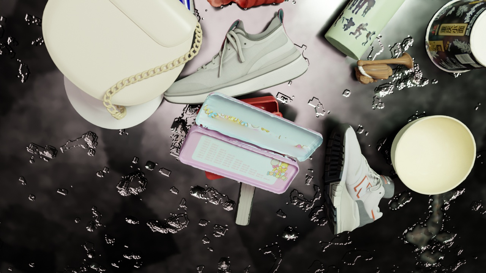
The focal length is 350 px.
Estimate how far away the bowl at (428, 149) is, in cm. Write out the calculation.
Edge pixels: (390, 154), (476, 154)
True size parallel to the image plane ≈ 16.6 cm
Apparent size = 476 − 390 = 86 px
Depth = focal length × true size / apparent size = 350 × 16.6 / 86 = 67.6 cm
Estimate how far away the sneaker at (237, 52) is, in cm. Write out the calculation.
Edge pixels: (163, 97), (304, 57)
True size parallel to the image plane ≈ 26.0 cm
Apparent size = √((304 − 163)² + (97 − 57)²) = 147 px
Depth = focal length × true size / apparent size = 350 × 26.0 / 147 = 61.9 cm
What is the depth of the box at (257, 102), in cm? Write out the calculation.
Edge pixels: (276, 99), (205, 173)
True size parallel to the image plane ≈ 19.4 cm
Apparent size = √((276 − 205)² + (173 − 99)²) = 103 px
Depth = focal length × true size / apparent size = 350 × 19.4 / 103 = 65.9 cm
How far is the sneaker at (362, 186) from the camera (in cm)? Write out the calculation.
Edge pixels: (344, 123), (344, 231)
True size parallel to the image plane ≈ 21.5 cm
Apparent size = 231 − 123 = 108 px
Depth = focal length × true size / apparent size = 350 × 21.5 / 108 = 69.7 cm
